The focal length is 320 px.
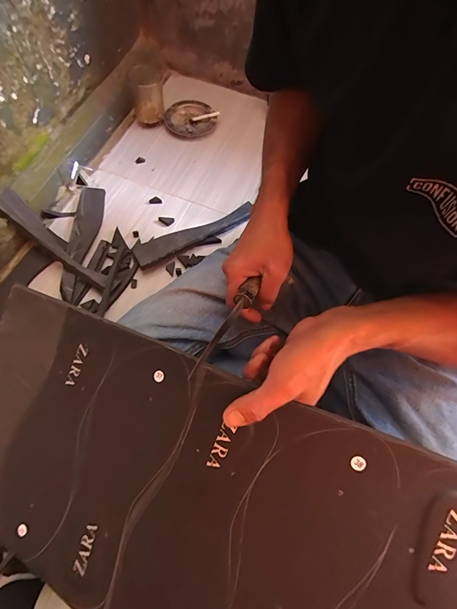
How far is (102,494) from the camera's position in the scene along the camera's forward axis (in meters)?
0.30

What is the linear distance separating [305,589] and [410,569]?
0.254 ft

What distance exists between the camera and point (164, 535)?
279mm

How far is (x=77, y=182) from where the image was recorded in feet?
2.04

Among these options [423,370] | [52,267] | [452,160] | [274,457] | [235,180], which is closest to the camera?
[274,457]

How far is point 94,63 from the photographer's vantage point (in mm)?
653

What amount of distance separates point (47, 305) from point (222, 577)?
12.28 inches

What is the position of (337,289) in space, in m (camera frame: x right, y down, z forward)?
(0.136, -0.019, 0.400)

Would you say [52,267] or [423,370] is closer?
[423,370]

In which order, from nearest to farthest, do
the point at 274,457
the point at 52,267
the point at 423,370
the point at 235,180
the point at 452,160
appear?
the point at 274,457
the point at 452,160
the point at 423,370
the point at 52,267
the point at 235,180

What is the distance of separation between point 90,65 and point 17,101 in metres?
0.20

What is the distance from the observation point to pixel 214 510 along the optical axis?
267 millimetres

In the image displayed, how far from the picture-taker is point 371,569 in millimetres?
234

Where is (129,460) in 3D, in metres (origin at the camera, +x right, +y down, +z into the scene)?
(-0.093, 0.146, 0.301)

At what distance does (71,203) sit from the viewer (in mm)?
612

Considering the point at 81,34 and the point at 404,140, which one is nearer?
the point at 404,140

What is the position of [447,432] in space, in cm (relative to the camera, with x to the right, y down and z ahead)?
(22.0, 12.9, 32.4)

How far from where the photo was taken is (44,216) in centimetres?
59.2

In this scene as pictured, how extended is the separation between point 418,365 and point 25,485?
1.456 feet

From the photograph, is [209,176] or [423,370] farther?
[209,176]

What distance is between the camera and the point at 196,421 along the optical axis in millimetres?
280

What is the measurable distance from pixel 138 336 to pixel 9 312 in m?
0.18

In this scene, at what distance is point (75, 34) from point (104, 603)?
0.83 meters
